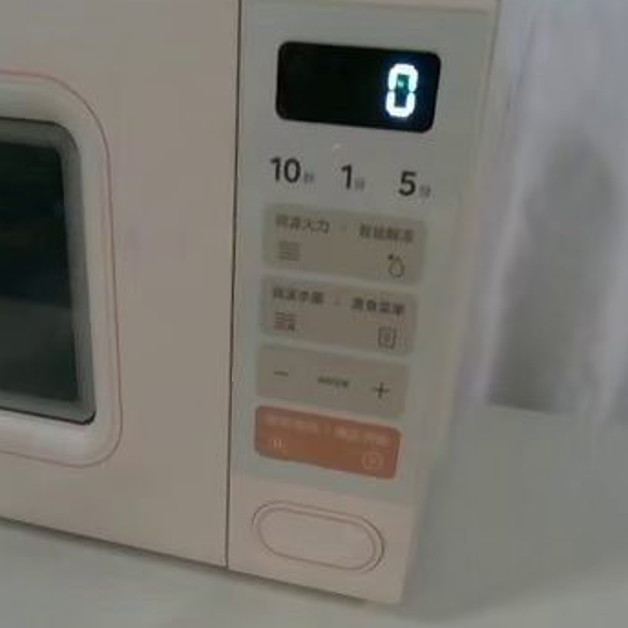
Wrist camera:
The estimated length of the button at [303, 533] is 5.6 centimeters.
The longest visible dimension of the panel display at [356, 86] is 5.1 centimeters.
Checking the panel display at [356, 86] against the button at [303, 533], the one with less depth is the panel display.
